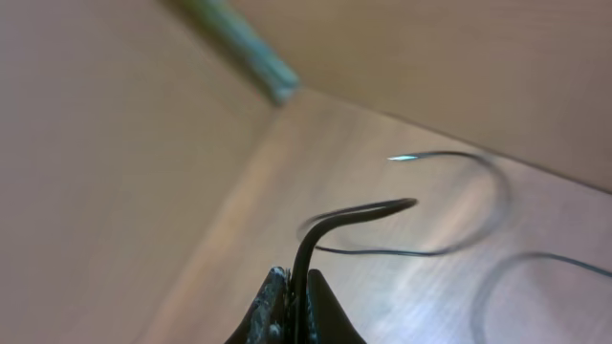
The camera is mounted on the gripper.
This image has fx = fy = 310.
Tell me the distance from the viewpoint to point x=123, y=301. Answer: Looking through the camera, point x=123, y=301 is about 56.7 centimeters away.
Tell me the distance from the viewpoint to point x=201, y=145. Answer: Looking through the camera, point x=201, y=145 is about 54.8 centimeters away.
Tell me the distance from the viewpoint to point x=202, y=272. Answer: Looking through the camera, point x=202, y=272 is about 61.1 centimeters away.
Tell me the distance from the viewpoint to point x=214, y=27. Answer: Looking through the camera, point x=214, y=27 is about 48.1 centimeters away.
